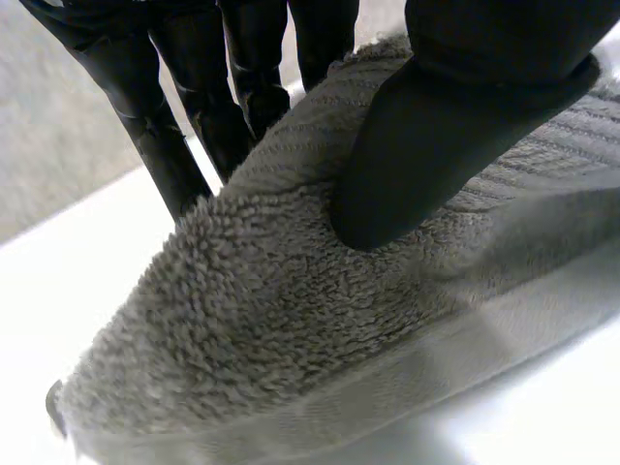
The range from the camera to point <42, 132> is 595 millimeters.
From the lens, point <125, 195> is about 606 millimeters away.
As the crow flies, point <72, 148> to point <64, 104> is 70 millimeters.
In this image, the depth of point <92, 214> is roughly 592 millimeters.
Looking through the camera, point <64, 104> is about 599 millimeters away.
